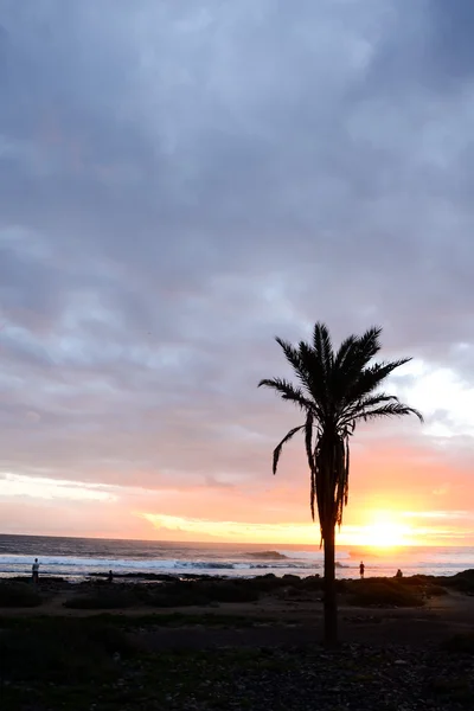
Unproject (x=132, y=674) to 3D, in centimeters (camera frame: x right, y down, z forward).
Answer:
(-222, 677, 1440)

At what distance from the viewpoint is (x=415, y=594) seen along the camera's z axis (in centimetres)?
4131

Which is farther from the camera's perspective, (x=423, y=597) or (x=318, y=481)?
(x=423, y=597)

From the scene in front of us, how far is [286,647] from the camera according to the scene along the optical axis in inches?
738

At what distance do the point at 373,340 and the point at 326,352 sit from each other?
4.54 ft

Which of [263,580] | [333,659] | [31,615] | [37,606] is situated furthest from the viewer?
[263,580]

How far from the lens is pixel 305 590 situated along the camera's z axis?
4516 centimetres

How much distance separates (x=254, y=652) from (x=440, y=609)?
18137mm

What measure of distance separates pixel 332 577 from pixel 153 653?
5157 mm

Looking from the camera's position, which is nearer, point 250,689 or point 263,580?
point 250,689

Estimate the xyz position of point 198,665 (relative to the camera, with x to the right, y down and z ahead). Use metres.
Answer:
(-0.89, 7.19, 15.77)

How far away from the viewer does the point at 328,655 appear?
17406mm

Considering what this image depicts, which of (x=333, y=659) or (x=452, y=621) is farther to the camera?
(x=452, y=621)

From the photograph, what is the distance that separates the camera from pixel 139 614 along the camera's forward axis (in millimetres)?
27531

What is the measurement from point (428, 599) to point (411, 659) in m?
24.5

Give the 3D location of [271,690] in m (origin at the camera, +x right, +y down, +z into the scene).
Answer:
(0.70, 6.69, 13.58)

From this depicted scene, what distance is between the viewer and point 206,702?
487 inches

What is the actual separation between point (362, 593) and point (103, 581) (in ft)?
92.1

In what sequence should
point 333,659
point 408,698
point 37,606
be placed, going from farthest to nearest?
point 37,606 > point 333,659 > point 408,698

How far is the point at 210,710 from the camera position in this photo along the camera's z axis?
11820mm

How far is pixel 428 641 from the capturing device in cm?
2056

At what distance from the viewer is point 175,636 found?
2072cm

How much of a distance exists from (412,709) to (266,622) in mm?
13360
